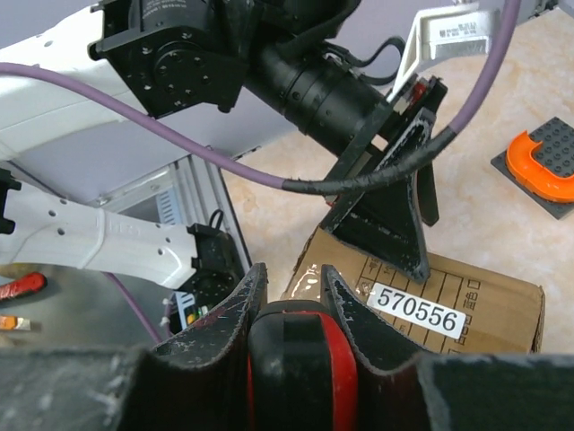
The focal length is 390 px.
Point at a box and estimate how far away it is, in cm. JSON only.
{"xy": [501, 301], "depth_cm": 27.4}
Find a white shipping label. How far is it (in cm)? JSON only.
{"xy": [409, 307], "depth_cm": 28.7}
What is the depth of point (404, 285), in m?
0.297
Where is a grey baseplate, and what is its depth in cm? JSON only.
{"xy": [568, 152], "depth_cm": 56.2}
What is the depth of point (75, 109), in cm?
25.1
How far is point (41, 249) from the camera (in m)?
0.356
